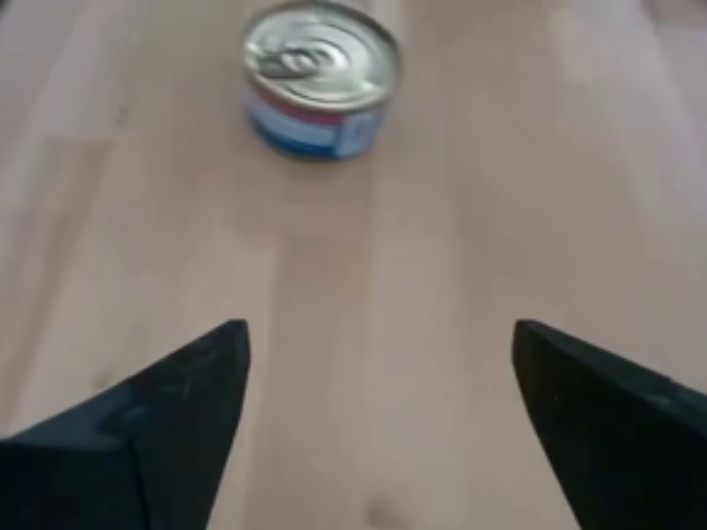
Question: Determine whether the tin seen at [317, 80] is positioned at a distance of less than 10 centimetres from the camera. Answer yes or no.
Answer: No

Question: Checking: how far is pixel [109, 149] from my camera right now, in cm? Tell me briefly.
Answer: The depth of pixel [109, 149] is 25.2 centimetres.

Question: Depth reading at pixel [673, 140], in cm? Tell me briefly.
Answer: From the lens, pixel [673, 140] is about 33.8 centimetres away.

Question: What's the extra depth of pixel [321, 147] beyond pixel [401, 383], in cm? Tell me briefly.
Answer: Relative to pixel [401, 383], pixel [321, 147] is further back by 4.4 centimetres.

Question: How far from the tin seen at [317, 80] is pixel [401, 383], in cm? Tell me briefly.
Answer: Between pixel [401, 383] and the tin seen at [317, 80], the distance is 15.6 centimetres.

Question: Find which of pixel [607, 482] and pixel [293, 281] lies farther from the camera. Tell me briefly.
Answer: Out of pixel [607, 482] and pixel [293, 281], the one further from the camera is pixel [293, 281].

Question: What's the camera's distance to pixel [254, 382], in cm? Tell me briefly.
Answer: Pixel [254, 382] is at a depth of 20.6 centimetres.

